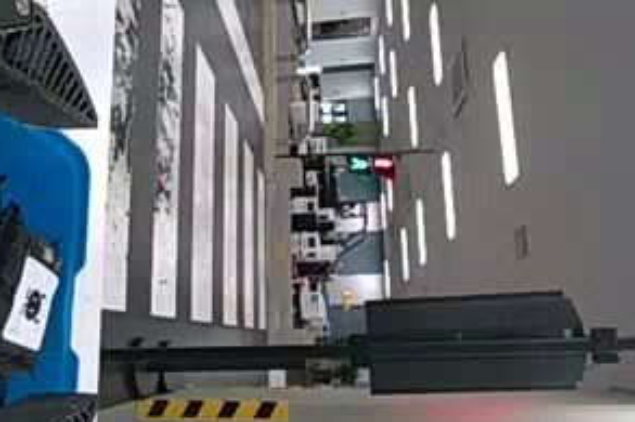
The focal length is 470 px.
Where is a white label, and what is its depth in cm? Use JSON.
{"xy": [24, 330], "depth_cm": 36.3}
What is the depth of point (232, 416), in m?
2.38
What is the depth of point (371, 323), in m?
1.70
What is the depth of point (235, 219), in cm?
493.4
